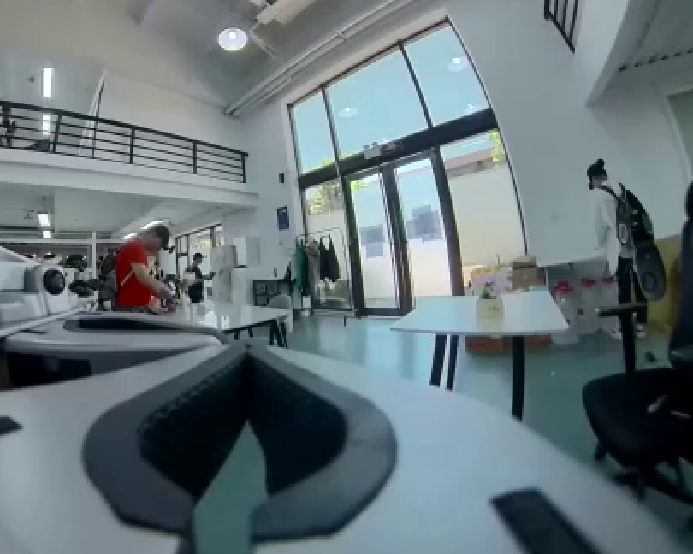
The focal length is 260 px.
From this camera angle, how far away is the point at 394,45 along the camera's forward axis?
348.3 centimetres

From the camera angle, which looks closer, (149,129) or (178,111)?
(149,129)

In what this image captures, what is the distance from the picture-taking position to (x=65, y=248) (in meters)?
2.751

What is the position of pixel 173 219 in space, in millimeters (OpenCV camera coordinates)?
(-3908, -1219, 4908)

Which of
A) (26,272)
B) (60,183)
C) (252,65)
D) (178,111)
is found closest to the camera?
(26,272)

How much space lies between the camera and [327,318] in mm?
4639

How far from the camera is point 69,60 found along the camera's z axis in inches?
61.15

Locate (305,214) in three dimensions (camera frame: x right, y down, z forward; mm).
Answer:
(-752, -1184, 4837)

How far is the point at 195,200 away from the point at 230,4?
3.601 metres

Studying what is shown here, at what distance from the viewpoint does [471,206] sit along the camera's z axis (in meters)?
3.671

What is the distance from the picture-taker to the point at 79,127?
6.337ft

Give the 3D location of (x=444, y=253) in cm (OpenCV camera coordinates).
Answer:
(144.2, -30.3, 396.0)

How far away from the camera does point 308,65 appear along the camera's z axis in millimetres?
3789

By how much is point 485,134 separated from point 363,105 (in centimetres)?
202.2

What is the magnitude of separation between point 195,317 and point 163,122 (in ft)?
13.070

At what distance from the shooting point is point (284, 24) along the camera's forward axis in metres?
3.212

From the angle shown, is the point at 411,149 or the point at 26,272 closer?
the point at 26,272

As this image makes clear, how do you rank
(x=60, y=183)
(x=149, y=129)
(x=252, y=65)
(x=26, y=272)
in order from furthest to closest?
(x=252, y=65) → (x=149, y=129) → (x=60, y=183) → (x=26, y=272)

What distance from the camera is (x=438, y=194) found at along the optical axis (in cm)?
382.8

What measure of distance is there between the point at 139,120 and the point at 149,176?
1.100m

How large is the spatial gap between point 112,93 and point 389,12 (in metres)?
4.796

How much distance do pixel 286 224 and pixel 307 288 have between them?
4.231ft

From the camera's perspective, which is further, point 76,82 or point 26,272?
point 76,82
